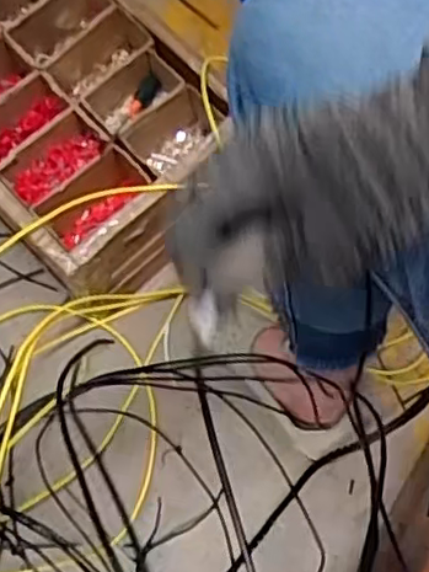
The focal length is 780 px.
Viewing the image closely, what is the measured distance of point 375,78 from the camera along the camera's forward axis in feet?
1.307

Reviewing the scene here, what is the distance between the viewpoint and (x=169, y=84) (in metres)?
0.841

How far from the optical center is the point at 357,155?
0.914 feet

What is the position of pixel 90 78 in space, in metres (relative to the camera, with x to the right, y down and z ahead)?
(-0.129, -0.216, 0.866)

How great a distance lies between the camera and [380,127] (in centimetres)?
28.4

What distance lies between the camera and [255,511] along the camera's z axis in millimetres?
736

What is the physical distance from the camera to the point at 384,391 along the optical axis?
0.770m

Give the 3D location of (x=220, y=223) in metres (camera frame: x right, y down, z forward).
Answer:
(0.003, -0.023, 0.302)

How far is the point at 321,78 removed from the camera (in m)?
0.406

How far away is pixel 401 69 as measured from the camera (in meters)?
0.395

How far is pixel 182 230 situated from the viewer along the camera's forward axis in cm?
30.7
